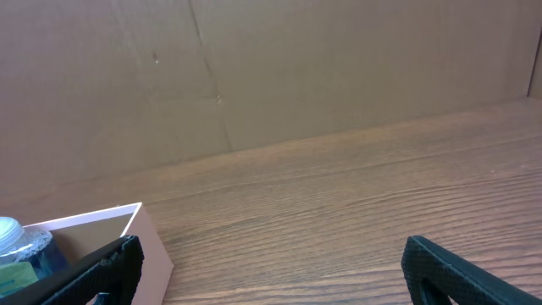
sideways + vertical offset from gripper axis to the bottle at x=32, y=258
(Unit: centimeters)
Left: 24.2 centimeters and down: 14.5 centimeters
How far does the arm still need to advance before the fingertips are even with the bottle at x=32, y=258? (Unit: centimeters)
13.4 centimeters
